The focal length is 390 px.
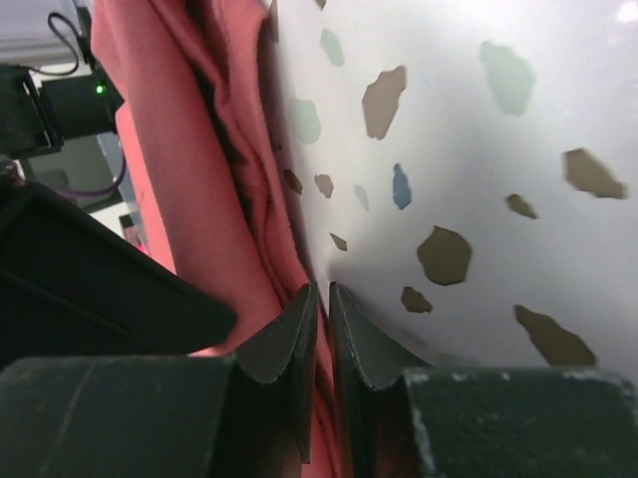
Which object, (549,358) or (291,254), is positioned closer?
(549,358)

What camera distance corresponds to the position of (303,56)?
0.382ft

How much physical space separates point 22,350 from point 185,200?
0.225 feet

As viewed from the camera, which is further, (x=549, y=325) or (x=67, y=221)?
(x=67, y=221)

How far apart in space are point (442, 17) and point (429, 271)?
5.8cm

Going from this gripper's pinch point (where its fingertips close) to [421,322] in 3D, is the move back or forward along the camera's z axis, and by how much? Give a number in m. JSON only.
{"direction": "back", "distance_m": 0.036}

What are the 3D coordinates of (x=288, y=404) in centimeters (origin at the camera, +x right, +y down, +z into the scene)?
(-0.7, 2.8, 6.8)

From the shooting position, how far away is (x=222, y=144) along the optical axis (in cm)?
15.8

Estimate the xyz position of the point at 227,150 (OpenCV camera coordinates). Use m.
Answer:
(-0.040, -0.038, 0.159)

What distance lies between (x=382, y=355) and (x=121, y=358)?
2.21 inches

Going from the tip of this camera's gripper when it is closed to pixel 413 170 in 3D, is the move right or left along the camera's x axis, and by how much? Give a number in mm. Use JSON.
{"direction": "right", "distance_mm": 22}

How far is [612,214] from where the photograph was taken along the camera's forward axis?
0.06m

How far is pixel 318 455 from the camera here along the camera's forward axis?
0.552 ft

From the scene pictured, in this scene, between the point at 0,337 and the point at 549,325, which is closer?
the point at 549,325

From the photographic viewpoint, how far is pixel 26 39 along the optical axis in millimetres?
614

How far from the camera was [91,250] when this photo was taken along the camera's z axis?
4.68 inches

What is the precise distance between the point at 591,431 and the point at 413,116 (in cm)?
7.3

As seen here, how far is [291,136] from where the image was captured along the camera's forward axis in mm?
140

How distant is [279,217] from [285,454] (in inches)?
3.82

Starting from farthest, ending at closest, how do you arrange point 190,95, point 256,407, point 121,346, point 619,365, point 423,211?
point 190,95, point 121,346, point 423,211, point 619,365, point 256,407

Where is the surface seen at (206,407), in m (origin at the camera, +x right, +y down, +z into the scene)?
(-0.010, 0.014, 0.034)

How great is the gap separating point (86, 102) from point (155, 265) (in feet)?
1.23

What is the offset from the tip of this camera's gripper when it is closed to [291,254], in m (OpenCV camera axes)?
(-0.013, -0.014, 0.006)

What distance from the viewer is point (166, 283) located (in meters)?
0.13

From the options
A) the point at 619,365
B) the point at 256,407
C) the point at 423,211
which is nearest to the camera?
the point at 256,407

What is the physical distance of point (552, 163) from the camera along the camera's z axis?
66 millimetres

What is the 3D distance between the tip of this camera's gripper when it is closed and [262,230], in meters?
0.04
